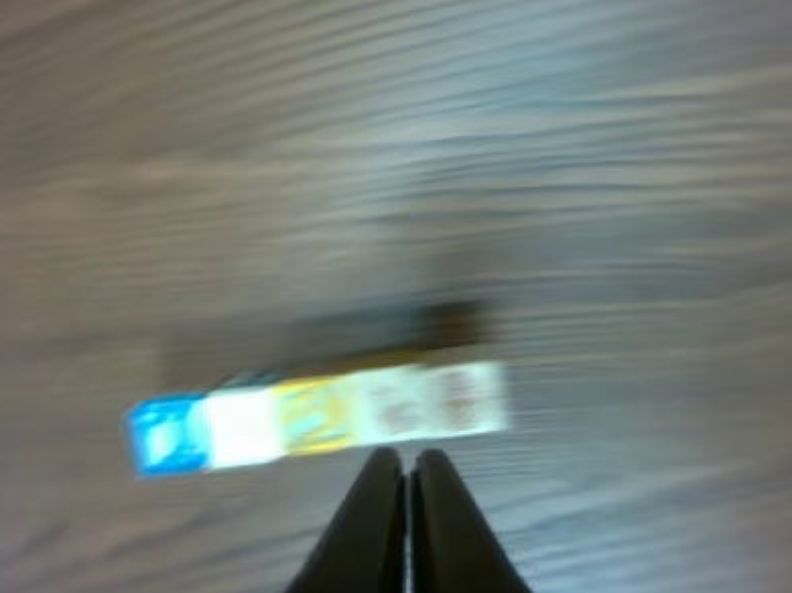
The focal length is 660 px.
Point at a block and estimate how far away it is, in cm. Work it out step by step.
Pixel: (313, 399)
Edge pixels: (312, 380), (318, 451)
Size in pixels = sqrt((318 - 312)^2 + (451 - 380)^2) = 71 px
True size: about 2.9 cm
Distance = focal length * true size / size in pixels = 660 * 2.9 / 71 = 27.0 cm
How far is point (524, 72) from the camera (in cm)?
27.3
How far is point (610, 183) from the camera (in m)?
0.273
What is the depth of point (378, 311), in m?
0.288
